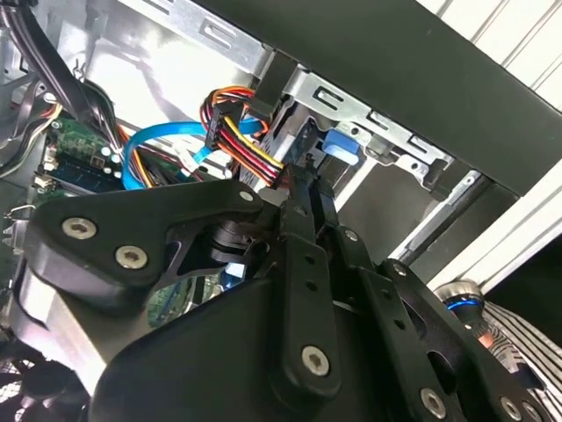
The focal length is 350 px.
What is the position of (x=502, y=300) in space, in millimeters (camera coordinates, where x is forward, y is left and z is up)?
(486, -315, -130)

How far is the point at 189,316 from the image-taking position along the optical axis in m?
0.07

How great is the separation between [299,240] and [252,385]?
0.146ft

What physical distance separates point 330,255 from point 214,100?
0.284ft

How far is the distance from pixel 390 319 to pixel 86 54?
238 millimetres

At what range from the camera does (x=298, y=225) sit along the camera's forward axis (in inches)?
4.44

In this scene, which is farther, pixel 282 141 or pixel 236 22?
pixel 282 141

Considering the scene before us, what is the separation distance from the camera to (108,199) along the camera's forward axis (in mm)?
84

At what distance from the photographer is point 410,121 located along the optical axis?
0.14 metres

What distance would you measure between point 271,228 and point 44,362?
34.9cm

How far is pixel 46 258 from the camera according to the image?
0.07 meters

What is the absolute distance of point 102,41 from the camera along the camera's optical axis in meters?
0.27

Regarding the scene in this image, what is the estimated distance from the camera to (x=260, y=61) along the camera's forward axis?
127 mm

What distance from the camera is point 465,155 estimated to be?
0.15 metres

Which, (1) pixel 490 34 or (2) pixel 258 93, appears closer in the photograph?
(2) pixel 258 93

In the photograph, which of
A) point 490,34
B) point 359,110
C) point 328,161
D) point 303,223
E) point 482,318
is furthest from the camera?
point 482,318

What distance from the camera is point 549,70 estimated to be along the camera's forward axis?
303 mm

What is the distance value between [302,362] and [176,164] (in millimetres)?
245

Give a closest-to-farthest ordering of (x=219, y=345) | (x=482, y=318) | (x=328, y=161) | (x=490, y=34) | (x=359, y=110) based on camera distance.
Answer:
(x=219, y=345), (x=359, y=110), (x=328, y=161), (x=490, y=34), (x=482, y=318)

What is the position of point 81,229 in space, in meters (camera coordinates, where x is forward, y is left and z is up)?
(0.073, 0.042, -0.005)

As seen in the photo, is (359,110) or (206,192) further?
(359,110)

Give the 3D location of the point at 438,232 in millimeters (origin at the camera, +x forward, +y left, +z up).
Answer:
(173, -79, -12)

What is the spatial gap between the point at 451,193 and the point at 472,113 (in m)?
0.04
